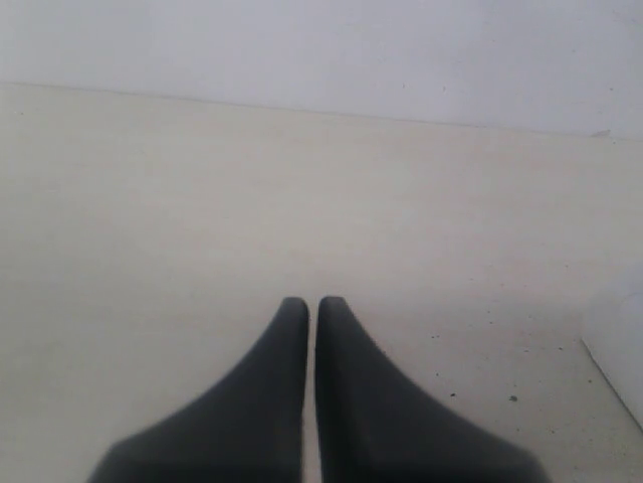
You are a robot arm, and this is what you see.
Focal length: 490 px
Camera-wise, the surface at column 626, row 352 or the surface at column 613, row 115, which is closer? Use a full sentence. Of the two, the surface at column 626, row 352 and the surface at column 613, row 115, the one nearest the camera is the surface at column 626, row 352.
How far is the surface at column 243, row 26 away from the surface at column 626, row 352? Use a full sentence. A straight line from the surface at column 243, row 26 to the surface at column 626, row 352 would be 0.544 metres long.
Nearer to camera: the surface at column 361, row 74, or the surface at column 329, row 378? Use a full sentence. Looking at the surface at column 361, row 74 and the surface at column 329, row 378, what sits nearer the lens is the surface at column 329, row 378.
